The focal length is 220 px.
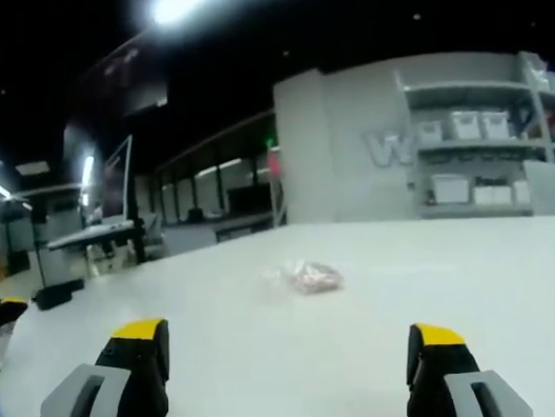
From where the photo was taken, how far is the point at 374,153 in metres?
2.503

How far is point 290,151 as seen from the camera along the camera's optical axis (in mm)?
2901

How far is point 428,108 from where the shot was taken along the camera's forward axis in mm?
1941

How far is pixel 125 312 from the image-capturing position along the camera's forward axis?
0.259m

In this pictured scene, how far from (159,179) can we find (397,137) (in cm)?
511.8

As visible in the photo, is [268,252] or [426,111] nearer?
[268,252]

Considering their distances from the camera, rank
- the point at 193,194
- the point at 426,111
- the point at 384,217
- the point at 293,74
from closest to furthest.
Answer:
the point at 384,217
the point at 426,111
the point at 293,74
the point at 193,194

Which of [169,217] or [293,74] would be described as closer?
[293,74]

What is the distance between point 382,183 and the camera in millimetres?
1215

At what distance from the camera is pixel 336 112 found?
2705mm

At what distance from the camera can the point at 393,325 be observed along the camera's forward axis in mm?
184

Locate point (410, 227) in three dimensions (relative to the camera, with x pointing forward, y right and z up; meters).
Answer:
(0.689, 0.472, -0.063)

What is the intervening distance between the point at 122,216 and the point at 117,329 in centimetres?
38.8

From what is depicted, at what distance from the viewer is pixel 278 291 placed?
0.328m

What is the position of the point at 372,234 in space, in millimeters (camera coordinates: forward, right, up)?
(671, 307, -81)

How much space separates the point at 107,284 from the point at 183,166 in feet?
15.952

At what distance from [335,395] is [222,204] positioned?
4.355m
